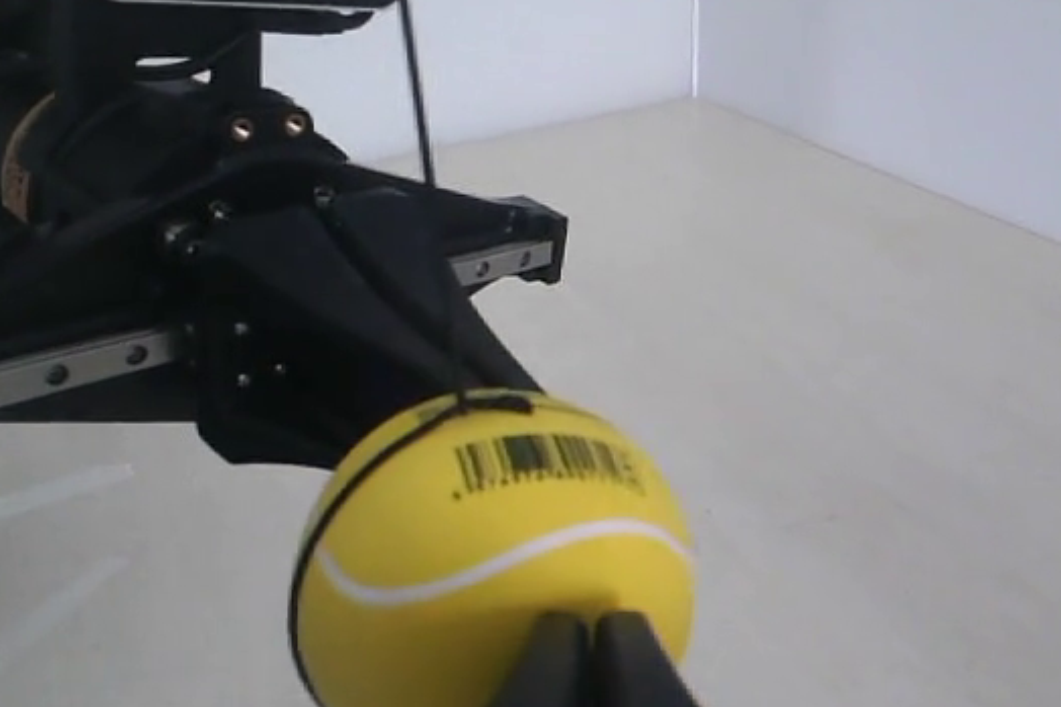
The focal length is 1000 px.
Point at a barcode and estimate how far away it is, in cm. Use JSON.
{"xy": [505, 460], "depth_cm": 12.1}
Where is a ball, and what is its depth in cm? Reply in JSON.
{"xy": [491, 515], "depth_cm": 11.4}
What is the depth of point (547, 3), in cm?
86.9
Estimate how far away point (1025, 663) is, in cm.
36.4
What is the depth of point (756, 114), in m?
0.92
